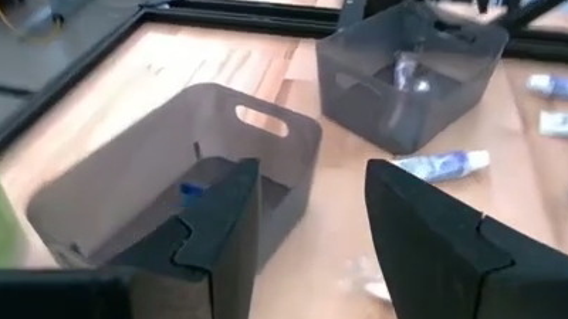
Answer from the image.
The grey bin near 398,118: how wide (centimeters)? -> 18.0 cm
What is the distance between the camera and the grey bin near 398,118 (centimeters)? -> 44.2 cm
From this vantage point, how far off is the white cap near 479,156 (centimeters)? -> 43.4 cm
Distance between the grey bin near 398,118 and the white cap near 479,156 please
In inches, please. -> 3.3 in
